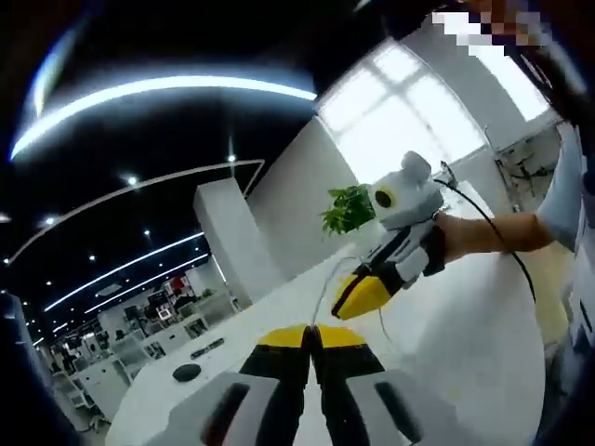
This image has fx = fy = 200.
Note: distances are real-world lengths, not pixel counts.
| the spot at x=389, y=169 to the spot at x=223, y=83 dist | 181.8 cm |
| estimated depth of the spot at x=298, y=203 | 284.1 cm |
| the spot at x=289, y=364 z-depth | 6.7 cm |
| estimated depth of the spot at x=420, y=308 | 24.6 cm |
